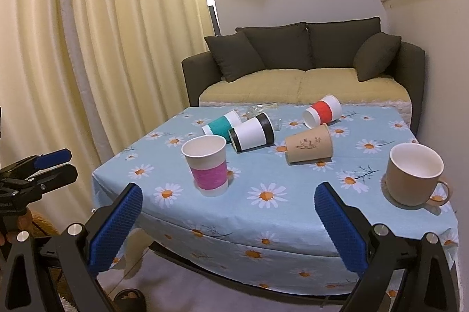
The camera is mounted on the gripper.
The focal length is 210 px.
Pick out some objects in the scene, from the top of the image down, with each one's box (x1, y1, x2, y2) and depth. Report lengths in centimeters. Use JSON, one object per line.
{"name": "dark grey pillow", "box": [307, 17, 381, 68], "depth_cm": 121.3}
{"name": "dark grey pillow", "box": [236, 22, 313, 71], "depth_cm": 136.6}
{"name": "dark grey pillow", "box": [353, 32, 402, 82], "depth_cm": 85.4}
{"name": "dark grey pillow", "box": [205, 32, 265, 82], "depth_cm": 130.5}
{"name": "red white paper cup", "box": [303, 95, 342, 129], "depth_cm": 49.8}
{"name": "teal white paper cup", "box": [202, 110, 242, 143], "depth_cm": 51.3}
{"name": "white black paper cup", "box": [229, 113, 275, 153], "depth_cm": 46.3}
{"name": "brown paper cup", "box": [285, 124, 333, 163], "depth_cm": 36.9}
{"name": "red white paper cup", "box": [182, 135, 228, 197], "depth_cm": 31.5}

